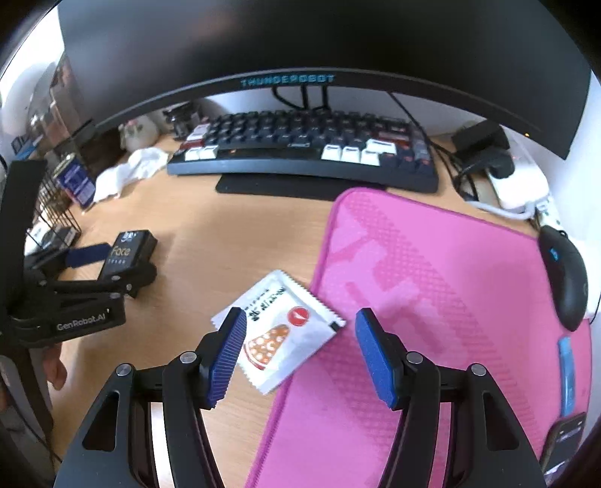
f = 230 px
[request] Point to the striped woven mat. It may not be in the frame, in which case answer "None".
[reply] None
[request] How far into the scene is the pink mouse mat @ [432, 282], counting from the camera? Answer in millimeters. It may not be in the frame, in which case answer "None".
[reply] 149 mm
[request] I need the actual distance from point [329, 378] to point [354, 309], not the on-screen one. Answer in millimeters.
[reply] 48 mm
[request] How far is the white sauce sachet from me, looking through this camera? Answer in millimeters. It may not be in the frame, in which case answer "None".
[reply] 138 mm
